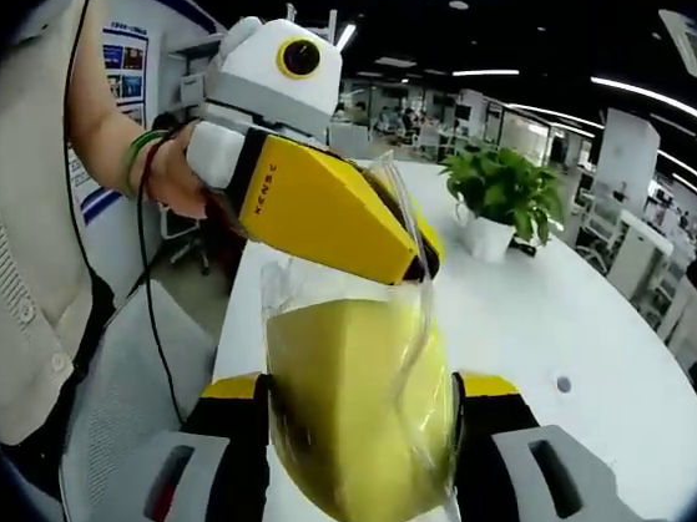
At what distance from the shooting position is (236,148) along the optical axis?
0.242 ft

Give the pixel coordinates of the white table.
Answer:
(584, 328)

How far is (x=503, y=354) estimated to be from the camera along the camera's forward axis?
410 mm

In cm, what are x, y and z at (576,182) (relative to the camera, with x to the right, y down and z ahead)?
(418.8, -146.6, 332.6)

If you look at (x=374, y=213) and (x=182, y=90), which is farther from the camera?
(x=182, y=90)

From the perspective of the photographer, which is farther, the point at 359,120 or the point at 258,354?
the point at 359,120

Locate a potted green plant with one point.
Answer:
[501, 191]

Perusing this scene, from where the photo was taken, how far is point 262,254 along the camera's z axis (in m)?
0.660

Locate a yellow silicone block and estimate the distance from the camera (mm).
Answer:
(352, 416), 63 mm

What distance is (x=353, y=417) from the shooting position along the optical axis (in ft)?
0.205

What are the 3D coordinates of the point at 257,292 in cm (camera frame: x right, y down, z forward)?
(-19.5, 6.6, 53.8)

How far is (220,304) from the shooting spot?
1685mm

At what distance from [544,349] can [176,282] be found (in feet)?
7.581

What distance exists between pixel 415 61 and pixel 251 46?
6242 millimetres

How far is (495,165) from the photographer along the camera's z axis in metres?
0.536

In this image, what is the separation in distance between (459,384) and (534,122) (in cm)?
635.8

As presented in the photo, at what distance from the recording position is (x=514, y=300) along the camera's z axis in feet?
1.779

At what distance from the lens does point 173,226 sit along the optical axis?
1.598 metres

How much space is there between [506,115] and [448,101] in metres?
1.383

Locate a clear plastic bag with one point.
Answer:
(407, 303)

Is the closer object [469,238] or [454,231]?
[469,238]
